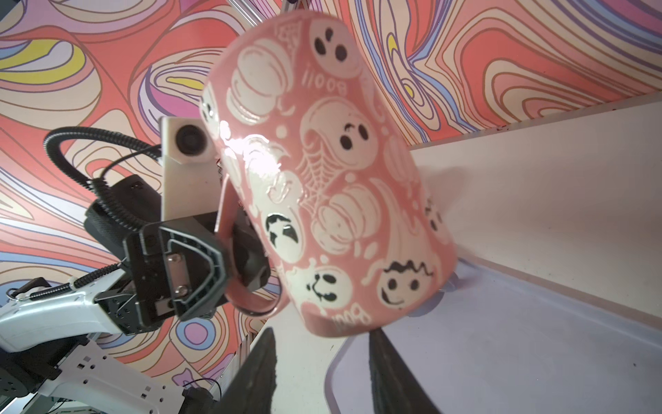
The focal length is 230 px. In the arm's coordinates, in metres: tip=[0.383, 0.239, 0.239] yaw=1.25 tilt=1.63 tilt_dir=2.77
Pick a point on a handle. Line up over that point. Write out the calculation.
Handle: pixel (247, 304)
Going straight down, the gripper lands: below the image
Gap right in the image: about -0.045 m
Gap up in the image: about 0.042 m
Image right, in the arm's axes = (cos(yaw), sin(yaw)) = (cos(1.25), sin(1.25)) = (0.315, 0.949)
Image up, in the arm's axes = (-sin(yaw), cos(yaw)) = (-0.949, 0.315)
Move = gap right * image right + gap up * image up = -0.045 * (0.315, 0.949) + 0.042 * (-0.949, 0.315) = (-0.054, -0.029) m
New position = tip + move = (0.383, 0.239) + (-0.054, -0.029) = (0.329, 0.210) m
Length of the move = sqrt((-0.054)^2 + (-0.029)^2) = 0.061 m
Lined up already (within 0.02 m)? 0.061 >= 0.02, so no
